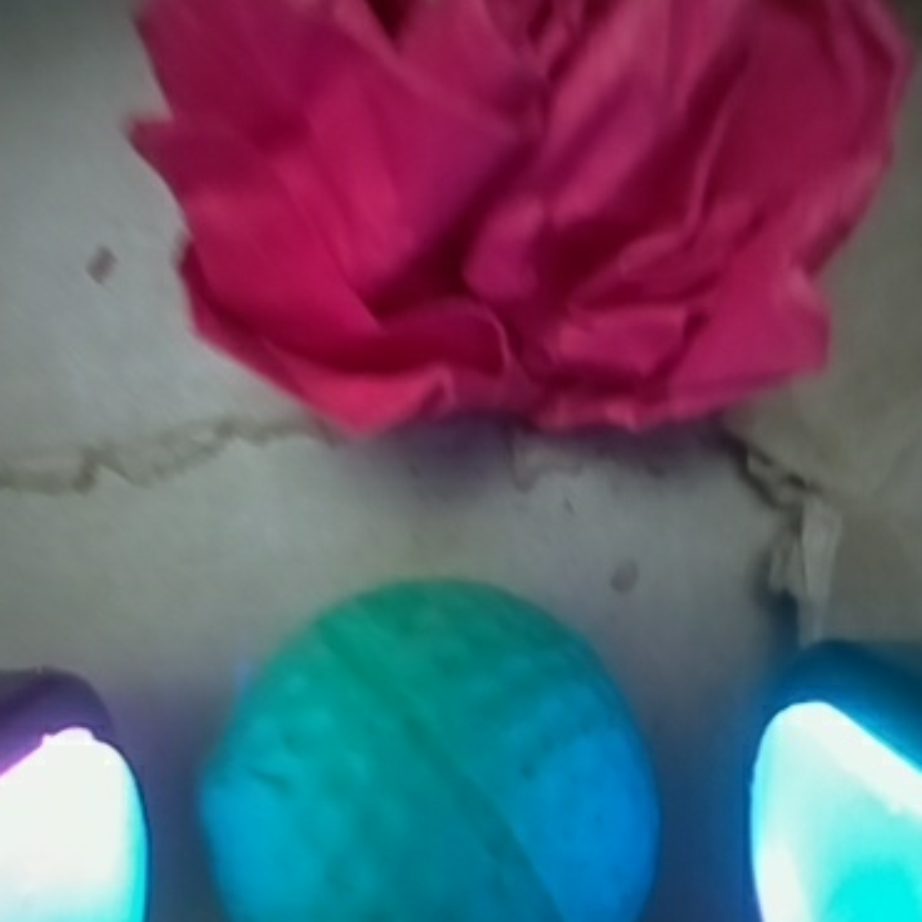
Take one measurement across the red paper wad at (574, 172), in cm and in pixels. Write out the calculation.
True size ≈ 5.5 cm
Endpoints: (132, 130), (869, 201)
Size in pixels = √((869 - 132)² + (201 - 130)²) = 740 px
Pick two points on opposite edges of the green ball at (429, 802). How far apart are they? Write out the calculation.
True size ≈ 3.6 cm
Endpoints: (203, 802), (656, 802)
Size in pixels = 656 - 203 = 453 px
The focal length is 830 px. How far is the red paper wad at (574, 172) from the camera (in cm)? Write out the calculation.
Depth = focal length · true size / size in pixels = 830 · 5.5 / 740 = 6.2 cm
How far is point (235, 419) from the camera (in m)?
0.094
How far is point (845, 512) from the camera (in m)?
0.089
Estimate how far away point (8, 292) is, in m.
0.096
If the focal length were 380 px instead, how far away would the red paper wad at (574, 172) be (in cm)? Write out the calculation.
Depth = focal length · true size / size in pixels = 380 · 5.5 / 740 = 2.8 cm
